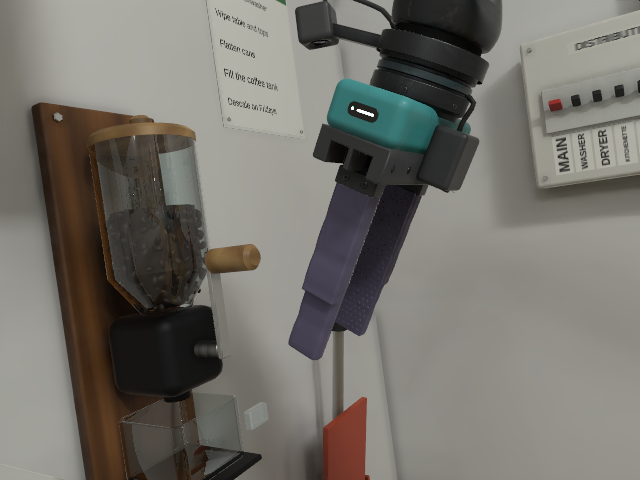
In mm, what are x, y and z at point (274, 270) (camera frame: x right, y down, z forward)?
(-72, 48, 801)

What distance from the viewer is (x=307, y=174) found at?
0.914 meters

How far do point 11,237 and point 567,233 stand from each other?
32.63 inches

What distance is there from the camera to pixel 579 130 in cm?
79.6

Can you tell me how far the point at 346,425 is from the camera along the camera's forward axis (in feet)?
2.581

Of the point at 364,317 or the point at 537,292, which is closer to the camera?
the point at 364,317

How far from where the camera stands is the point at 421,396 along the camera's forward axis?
1.050 m

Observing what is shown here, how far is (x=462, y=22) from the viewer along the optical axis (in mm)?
280

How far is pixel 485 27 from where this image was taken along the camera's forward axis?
0.288 m

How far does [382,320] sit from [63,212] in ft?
2.396

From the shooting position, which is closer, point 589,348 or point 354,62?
point 589,348

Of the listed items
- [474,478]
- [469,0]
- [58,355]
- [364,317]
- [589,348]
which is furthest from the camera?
[474,478]

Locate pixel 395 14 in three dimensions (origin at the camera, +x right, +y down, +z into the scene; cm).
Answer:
(4.5, -13.5, 30.1)

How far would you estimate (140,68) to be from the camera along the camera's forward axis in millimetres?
615

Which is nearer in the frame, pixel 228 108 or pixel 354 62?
pixel 228 108

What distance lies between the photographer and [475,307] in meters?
0.975

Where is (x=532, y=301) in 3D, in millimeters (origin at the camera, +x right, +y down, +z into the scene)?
(388, 112, 921)

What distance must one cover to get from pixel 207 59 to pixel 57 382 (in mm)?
467

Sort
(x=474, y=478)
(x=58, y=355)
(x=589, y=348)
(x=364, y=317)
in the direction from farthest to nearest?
1. (x=474, y=478)
2. (x=589, y=348)
3. (x=58, y=355)
4. (x=364, y=317)

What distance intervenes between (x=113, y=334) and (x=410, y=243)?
0.663 m

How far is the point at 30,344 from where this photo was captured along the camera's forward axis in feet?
1.545

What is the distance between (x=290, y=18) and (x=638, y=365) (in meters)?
0.852

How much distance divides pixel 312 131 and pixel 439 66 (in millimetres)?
669
